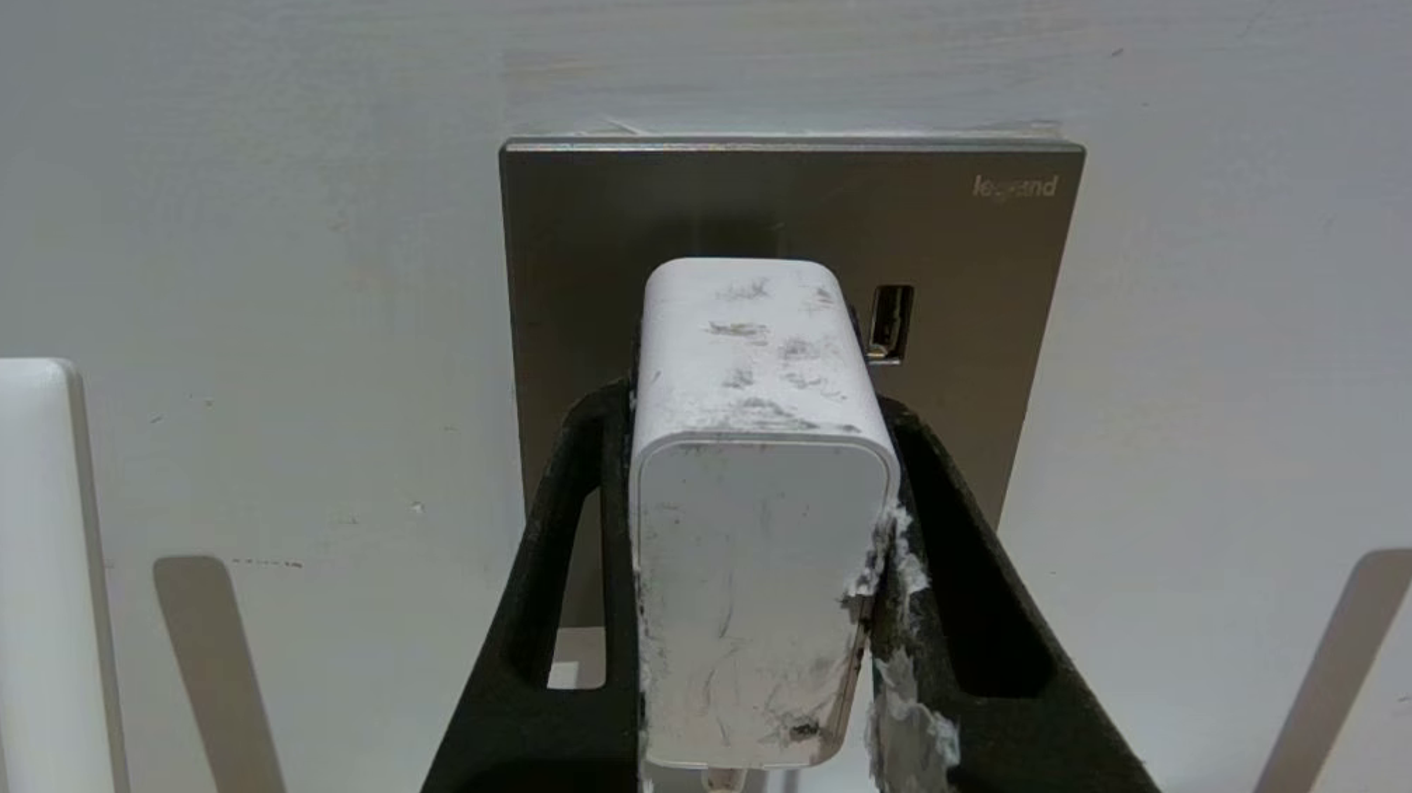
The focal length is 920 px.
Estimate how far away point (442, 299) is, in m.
0.143
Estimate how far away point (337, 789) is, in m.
0.203
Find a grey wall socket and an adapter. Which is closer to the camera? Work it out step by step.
Grey wall socket: pixel (973, 293), depth ≈ 13.4 cm
Adapter: pixel (753, 502), depth ≈ 9.4 cm
Compare the depths: 9.4 < 13.4
Answer: adapter
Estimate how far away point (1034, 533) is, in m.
0.171
